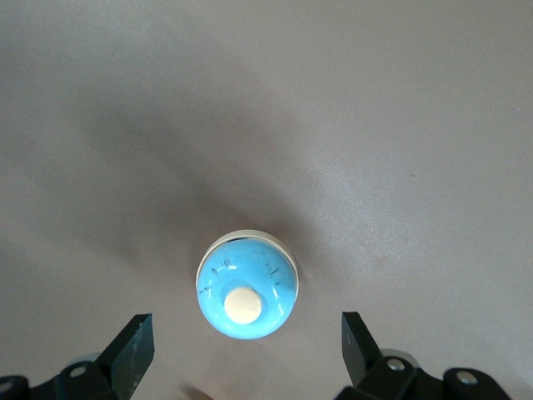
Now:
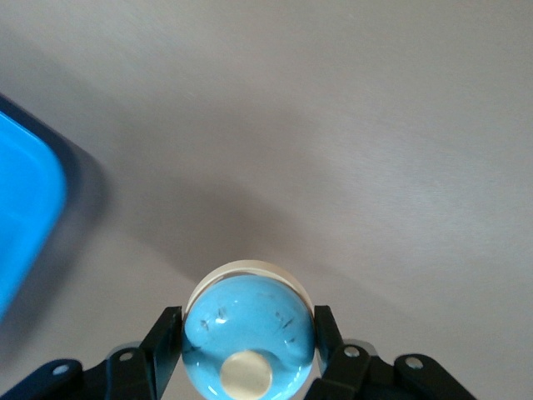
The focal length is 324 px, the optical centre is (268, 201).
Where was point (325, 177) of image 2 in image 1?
[242, 133]
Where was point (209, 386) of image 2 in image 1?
moved
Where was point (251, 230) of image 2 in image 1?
[148, 176]
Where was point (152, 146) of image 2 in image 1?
[49, 52]
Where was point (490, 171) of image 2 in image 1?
[416, 164]
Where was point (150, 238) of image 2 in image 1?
[25, 162]
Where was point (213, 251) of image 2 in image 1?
[99, 192]
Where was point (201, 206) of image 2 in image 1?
[94, 136]
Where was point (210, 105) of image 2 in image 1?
[127, 20]
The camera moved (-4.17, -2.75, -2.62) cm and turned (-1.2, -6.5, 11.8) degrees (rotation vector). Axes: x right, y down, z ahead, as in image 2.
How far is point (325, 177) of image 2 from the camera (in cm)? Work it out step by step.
In image 1: (242, 133)
Lens distortion: small
With the camera's turn undone = (242, 133) rotated by (1.2, 6.5, -11.8) degrees = (264, 129)
Disparity in x = 264 - 325 = -61 px
Pixels from centre = 264 - 268 = -4 px
Depth = (focal length * move right - pixels from centre * move ahead) / disparity = (324 * (-4.17) - (-4) * (-2.62)) / (-61) = (-1351.08 - 10.48) / (-61) = -1361.56 / (-61) = 22.3 cm
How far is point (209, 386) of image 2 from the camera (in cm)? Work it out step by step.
In image 1: it moved, so can't triangulate
Depth ≈ 12.5 cm
